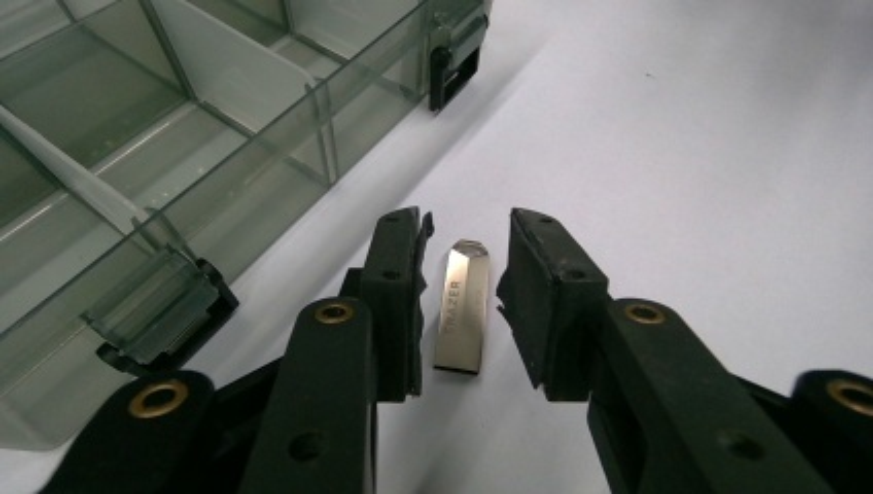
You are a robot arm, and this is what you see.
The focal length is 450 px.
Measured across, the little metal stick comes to 1.2 centimetres.
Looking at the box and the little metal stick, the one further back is the box.
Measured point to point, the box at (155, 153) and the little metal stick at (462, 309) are 11.0 centimetres apart.
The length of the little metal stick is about 3.8 centimetres.
